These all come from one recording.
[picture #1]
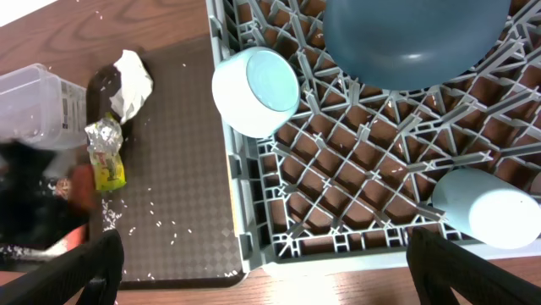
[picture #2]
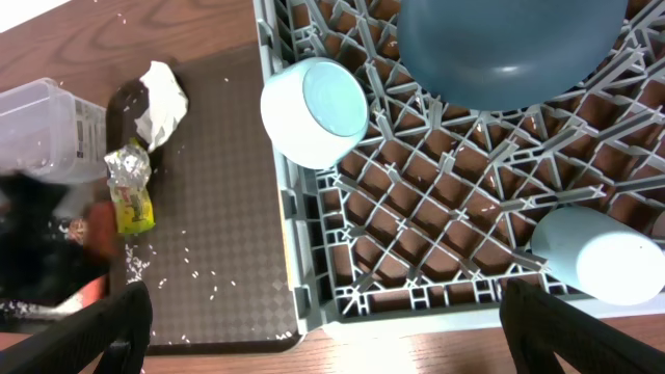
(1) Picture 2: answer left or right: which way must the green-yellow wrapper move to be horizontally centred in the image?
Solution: right
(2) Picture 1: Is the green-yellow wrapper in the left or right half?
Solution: left
